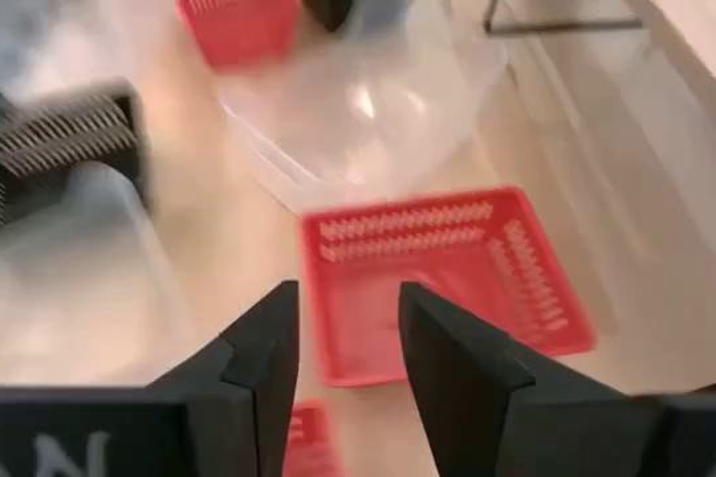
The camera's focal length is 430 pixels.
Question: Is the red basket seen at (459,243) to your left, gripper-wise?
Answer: No

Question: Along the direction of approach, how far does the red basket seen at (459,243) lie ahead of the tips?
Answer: Around 216mm to go.

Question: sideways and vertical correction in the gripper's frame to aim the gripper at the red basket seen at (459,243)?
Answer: It's 112mm right and 64mm down.

